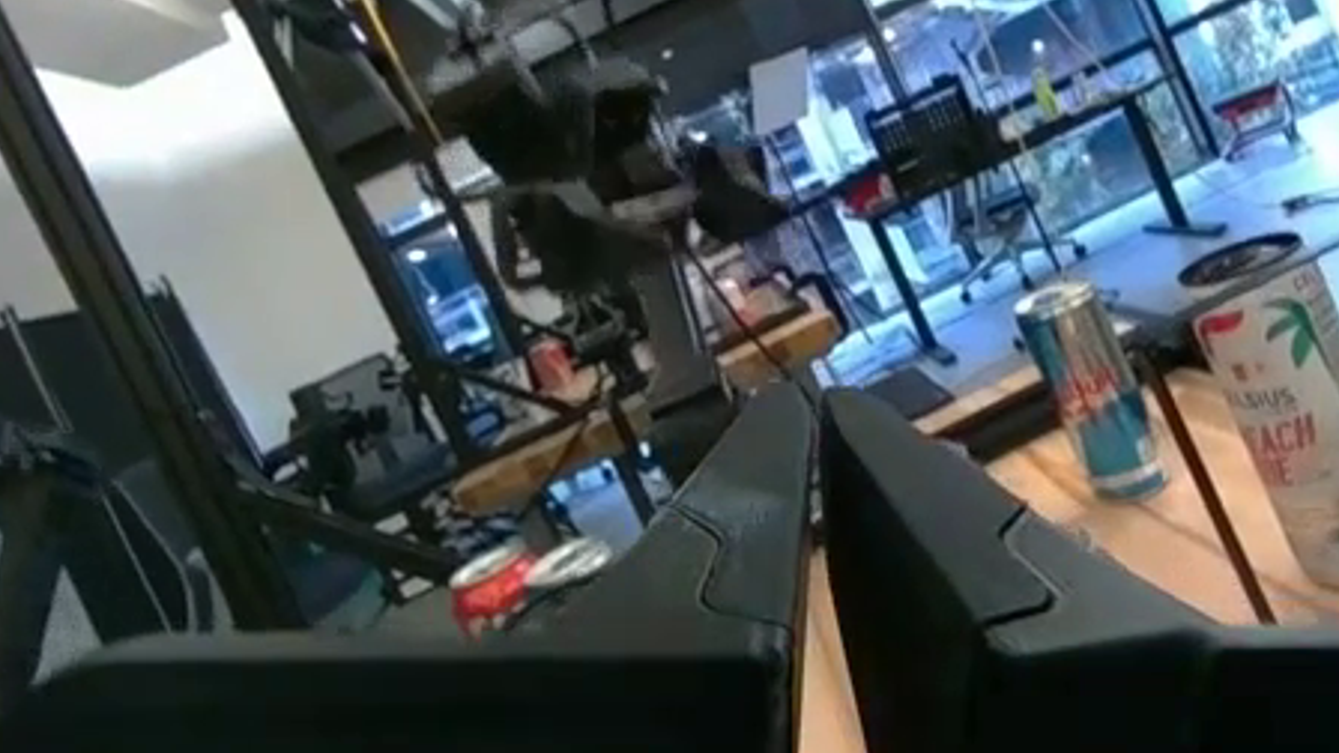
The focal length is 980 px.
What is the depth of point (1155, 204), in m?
4.435
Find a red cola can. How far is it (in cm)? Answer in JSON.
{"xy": [488, 581], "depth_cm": 64.4}
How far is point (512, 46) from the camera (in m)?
0.587
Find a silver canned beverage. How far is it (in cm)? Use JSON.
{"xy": [1277, 348], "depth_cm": 41.5}
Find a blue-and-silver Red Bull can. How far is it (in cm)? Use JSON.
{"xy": [1074, 342], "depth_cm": 59.5}
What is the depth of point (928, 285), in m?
4.433
